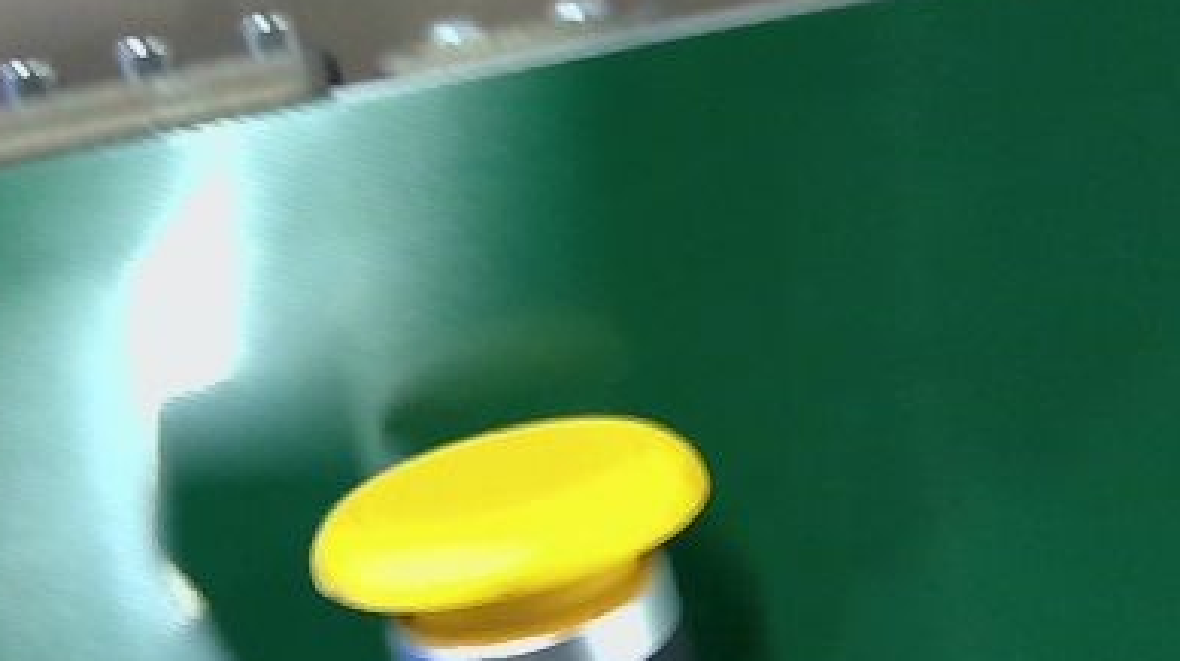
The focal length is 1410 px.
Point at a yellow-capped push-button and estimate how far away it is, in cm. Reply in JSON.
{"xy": [517, 532], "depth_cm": 13.7}
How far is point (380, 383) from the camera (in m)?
0.164
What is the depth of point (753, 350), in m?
0.164
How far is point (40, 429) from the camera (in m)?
0.163
